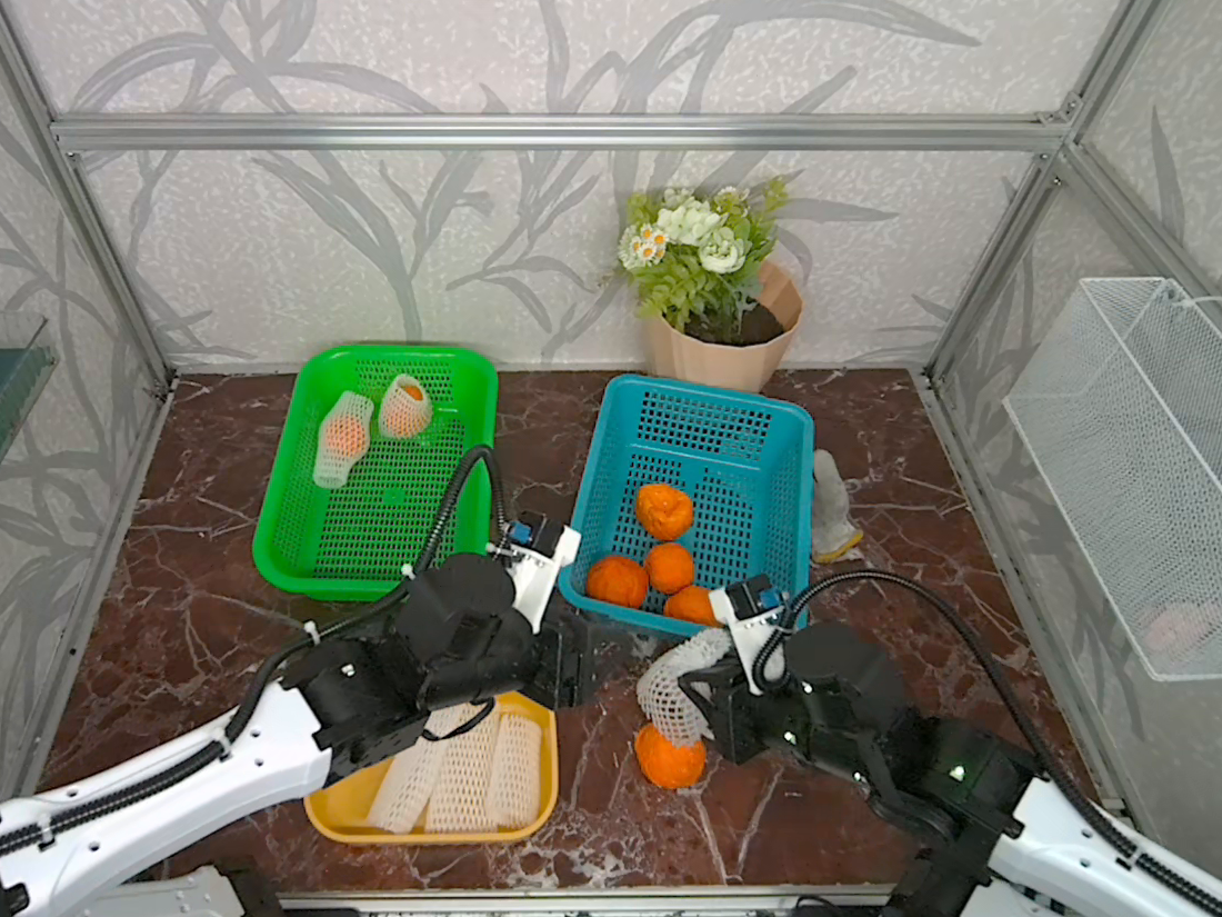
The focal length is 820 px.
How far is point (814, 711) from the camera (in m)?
0.59
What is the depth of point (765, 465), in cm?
108.8
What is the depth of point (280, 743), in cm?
50.4
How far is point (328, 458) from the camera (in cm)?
105.8
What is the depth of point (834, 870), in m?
0.80
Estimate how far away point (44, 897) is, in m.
0.41
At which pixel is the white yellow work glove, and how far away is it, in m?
(838, 534), 1.040 m
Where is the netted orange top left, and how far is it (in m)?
(346, 427), 1.069 m
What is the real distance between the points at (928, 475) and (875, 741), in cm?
65.8
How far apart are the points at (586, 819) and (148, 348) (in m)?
0.88
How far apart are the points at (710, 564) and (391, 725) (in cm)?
57.5
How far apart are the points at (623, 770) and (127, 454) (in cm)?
82.6
